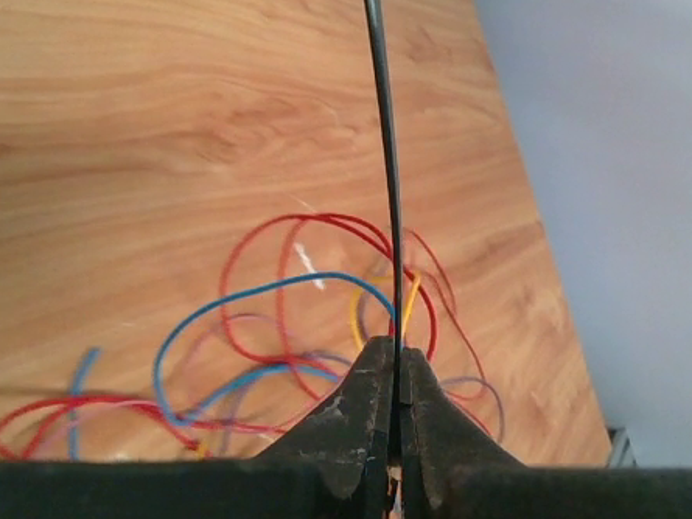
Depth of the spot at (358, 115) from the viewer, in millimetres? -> The camera is 388 mm from the spot at (358, 115).
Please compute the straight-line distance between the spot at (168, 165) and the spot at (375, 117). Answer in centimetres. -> Close to 17.9 cm.
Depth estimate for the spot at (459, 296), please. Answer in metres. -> 0.436 m or so.
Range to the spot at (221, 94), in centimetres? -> Roughly 29.6 cm from the viewpoint.
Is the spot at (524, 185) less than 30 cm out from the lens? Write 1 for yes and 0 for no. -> 0
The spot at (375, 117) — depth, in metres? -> About 0.403 m from the camera.
